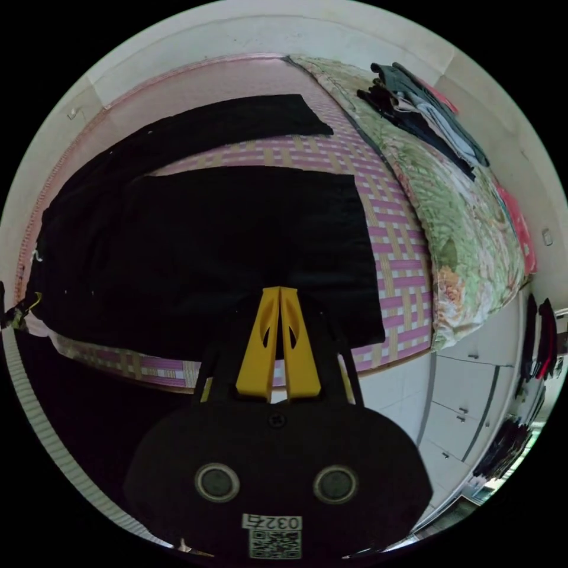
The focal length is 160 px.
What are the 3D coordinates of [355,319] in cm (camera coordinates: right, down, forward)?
(7.7, 3.1, 16.3)

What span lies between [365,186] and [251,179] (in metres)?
0.165

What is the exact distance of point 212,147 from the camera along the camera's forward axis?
197 millimetres

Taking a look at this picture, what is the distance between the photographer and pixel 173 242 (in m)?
0.161

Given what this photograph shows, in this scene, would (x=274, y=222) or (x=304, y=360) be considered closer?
(x=304, y=360)

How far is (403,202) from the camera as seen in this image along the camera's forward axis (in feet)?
0.671

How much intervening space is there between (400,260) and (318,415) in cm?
21.7

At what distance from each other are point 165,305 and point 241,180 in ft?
0.568

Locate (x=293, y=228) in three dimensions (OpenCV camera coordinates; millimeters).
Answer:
(11, -67, 174)

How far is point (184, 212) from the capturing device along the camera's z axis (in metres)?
0.168

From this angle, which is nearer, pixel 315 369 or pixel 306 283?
pixel 315 369

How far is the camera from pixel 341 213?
18.5cm

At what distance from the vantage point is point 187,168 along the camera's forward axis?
0.188m

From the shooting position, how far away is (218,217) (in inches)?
6.68

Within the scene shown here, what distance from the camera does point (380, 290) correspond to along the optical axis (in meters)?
0.177

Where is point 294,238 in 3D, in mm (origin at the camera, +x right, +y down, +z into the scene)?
(12, -55, 173)

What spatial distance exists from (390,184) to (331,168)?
0.107 metres

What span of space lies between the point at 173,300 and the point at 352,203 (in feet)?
0.798

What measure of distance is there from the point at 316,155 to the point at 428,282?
25.5 cm

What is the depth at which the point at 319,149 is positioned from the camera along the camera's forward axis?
211 mm
